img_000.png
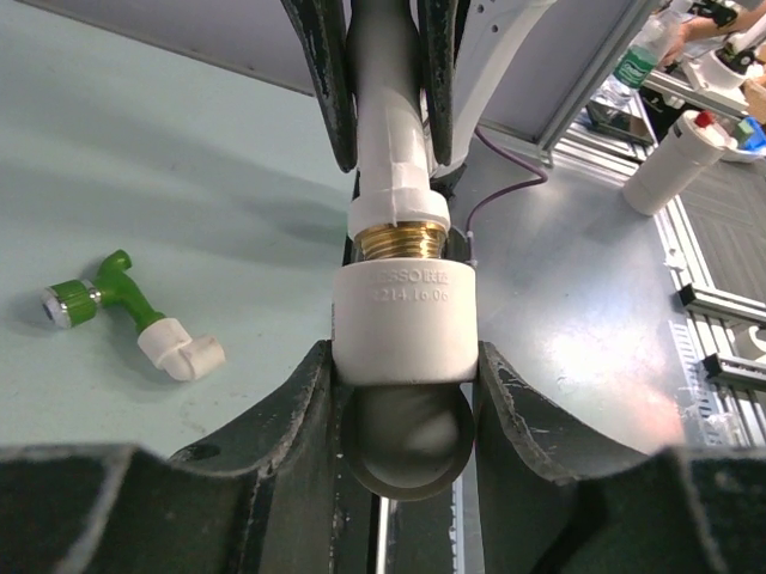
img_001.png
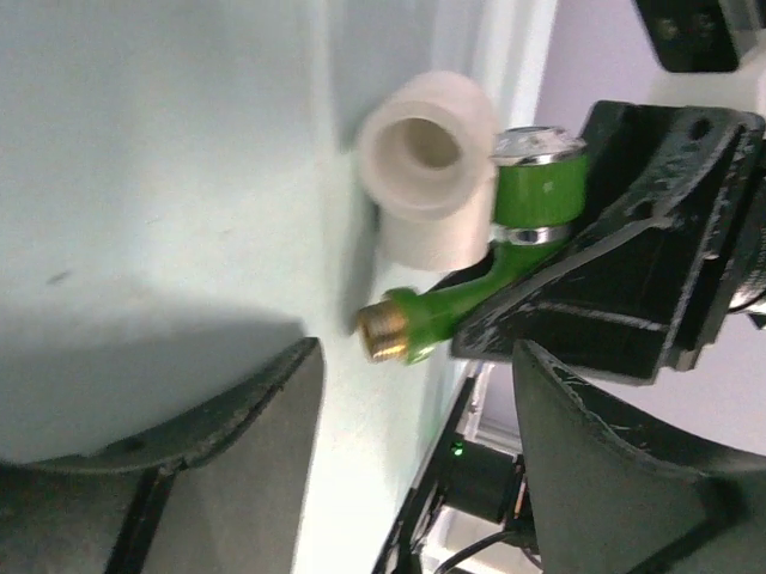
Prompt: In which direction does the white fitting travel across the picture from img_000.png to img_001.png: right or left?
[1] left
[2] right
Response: 2

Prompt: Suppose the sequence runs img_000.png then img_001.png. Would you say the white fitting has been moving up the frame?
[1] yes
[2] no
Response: 1

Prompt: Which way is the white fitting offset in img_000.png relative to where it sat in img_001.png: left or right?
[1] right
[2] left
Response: 2

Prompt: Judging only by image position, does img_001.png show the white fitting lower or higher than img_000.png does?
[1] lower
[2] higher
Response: 2

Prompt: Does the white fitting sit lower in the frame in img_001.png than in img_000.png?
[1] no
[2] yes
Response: 1

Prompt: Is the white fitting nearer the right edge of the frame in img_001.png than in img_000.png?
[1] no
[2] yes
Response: 2

